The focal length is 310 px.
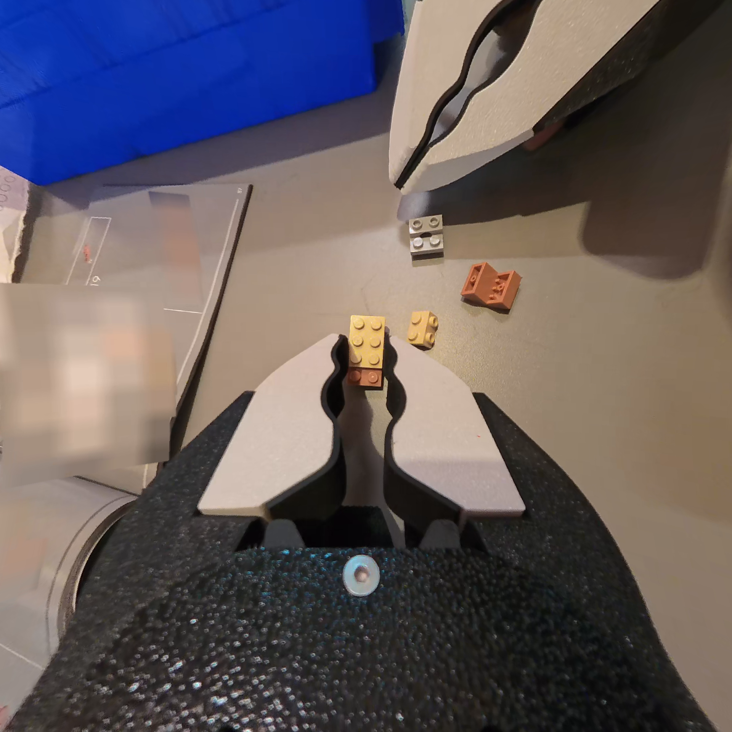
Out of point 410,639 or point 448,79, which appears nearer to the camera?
point 410,639

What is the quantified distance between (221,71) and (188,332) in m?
0.14

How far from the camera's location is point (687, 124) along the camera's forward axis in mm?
140

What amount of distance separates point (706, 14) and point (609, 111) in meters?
0.06

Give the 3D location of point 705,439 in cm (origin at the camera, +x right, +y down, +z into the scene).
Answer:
(12.6, 2.7, 11.4)

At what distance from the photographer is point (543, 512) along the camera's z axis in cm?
6.2

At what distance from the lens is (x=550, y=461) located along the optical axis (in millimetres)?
72

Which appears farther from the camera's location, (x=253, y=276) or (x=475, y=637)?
(x=253, y=276)

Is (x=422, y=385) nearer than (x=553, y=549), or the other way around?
(x=553, y=549)

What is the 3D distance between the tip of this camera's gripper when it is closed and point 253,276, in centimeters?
8.2

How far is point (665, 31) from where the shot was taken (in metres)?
0.09

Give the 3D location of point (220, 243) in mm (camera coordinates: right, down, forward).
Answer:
(-87, -74, 184)

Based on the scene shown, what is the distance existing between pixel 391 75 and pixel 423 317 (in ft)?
0.52

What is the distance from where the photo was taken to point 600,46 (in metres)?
0.10

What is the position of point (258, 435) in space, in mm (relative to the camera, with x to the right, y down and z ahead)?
(-27, 18, 78)

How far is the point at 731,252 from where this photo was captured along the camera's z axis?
0.411 ft

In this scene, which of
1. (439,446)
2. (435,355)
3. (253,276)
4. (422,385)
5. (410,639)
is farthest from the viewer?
(253,276)

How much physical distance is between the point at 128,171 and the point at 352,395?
0.764 ft

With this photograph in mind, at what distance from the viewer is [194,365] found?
0.541 ft

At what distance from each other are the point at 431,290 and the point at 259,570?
133 mm

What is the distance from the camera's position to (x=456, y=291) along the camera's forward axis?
0.15 m

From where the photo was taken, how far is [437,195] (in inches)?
6.33

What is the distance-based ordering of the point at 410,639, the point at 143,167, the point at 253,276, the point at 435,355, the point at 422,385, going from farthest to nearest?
the point at 143,167 → the point at 253,276 → the point at 435,355 → the point at 422,385 → the point at 410,639

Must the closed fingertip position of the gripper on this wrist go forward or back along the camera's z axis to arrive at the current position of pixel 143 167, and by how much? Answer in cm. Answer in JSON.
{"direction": "forward", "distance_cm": 7.3}

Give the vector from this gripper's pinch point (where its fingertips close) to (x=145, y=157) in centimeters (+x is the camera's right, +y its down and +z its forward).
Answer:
(-15.5, -13.6, 7.5)

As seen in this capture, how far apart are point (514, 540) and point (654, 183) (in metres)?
0.17

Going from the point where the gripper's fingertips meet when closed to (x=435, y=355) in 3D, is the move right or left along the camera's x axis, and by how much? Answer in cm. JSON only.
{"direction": "right", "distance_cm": 3.3}
